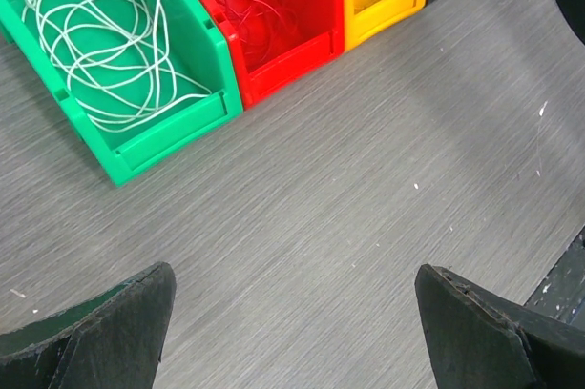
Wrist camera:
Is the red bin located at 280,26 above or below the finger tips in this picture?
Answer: above
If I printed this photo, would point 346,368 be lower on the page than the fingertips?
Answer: yes
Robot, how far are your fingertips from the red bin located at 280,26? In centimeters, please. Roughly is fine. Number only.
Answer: 33
